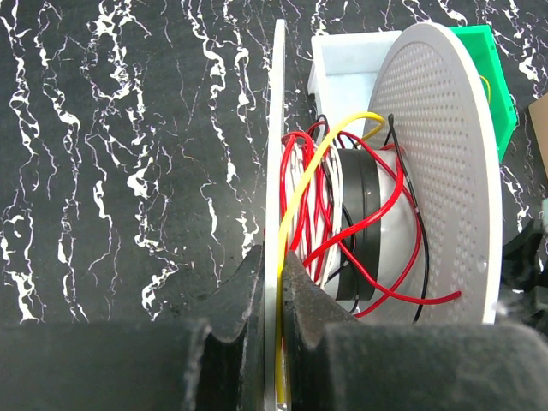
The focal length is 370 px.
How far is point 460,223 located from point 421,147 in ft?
0.149

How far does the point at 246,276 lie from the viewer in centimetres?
10.7

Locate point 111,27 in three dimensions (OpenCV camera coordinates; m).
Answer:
(-0.242, -0.265, 0.554)

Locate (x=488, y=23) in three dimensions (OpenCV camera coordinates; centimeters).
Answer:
(34.1, -28.9, 57.8)

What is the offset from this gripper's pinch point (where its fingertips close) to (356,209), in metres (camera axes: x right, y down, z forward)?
(0.036, -0.017, 0.011)

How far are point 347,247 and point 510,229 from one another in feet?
1.481

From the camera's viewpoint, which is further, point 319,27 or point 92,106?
point 319,27

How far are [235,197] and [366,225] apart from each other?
1.199 ft

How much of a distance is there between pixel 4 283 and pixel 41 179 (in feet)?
0.459

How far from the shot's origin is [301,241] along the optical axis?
0.155 metres

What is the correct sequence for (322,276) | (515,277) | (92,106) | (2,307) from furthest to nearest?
1. (92,106)
2. (2,307)
3. (515,277)
4. (322,276)

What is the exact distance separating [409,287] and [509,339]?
13.3cm

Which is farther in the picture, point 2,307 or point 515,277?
point 2,307

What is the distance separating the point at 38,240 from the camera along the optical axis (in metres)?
0.478

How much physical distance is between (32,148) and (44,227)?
113 mm

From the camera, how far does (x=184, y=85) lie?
0.536 metres

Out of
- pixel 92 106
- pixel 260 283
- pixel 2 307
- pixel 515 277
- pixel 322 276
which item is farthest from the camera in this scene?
pixel 92 106

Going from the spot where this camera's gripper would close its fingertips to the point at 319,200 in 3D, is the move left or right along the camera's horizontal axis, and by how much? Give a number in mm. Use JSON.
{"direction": "right", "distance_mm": 19}

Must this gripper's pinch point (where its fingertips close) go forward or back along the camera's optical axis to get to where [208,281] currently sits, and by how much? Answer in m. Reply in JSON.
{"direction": "forward", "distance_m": 0.324}

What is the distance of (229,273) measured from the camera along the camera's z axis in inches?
18.73

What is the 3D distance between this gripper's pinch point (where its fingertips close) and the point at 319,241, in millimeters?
21

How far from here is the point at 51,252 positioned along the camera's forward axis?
0.475 metres

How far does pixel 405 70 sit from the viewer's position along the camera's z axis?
0.173 meters

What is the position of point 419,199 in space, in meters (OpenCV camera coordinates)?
(0.062, -0.002, 0.156)

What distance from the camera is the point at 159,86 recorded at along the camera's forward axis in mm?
534

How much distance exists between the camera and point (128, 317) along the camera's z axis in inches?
18.11

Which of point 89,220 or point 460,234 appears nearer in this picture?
point 460,234
